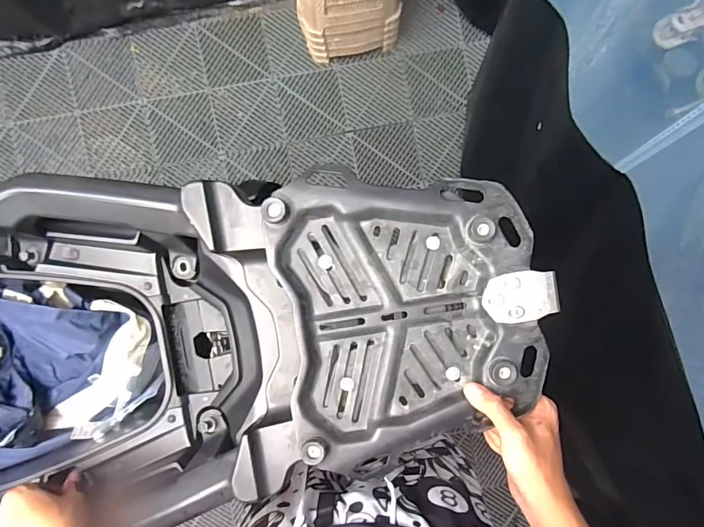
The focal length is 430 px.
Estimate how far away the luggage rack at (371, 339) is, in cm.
42.0
